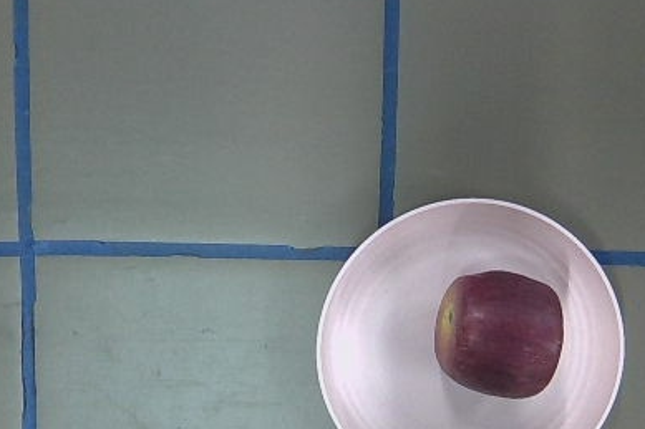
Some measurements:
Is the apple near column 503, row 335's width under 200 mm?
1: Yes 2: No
1
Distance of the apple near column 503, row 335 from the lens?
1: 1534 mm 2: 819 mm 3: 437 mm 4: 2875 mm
3
